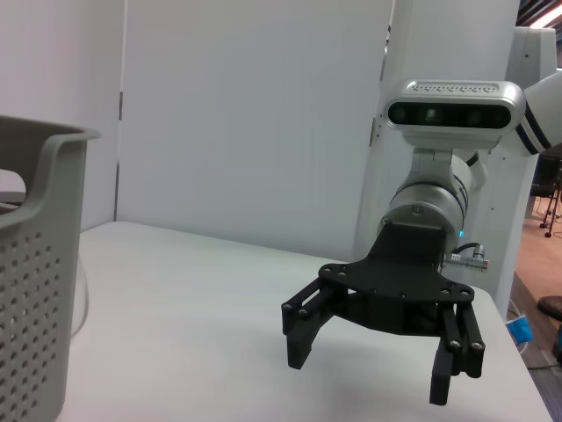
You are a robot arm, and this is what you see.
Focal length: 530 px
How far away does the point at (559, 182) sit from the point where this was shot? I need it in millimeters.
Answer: The depth is 3185 mm.
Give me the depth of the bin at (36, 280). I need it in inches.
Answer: Looks like 11.6 in.
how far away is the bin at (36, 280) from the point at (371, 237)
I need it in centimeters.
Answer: Estimated: 61.5 cm.
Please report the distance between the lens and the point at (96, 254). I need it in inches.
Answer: Looks like 27.8 in.
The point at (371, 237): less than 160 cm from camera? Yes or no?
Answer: Yes.
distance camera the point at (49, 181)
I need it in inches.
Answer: The camera is 10.9 in from the point at (49, 181).
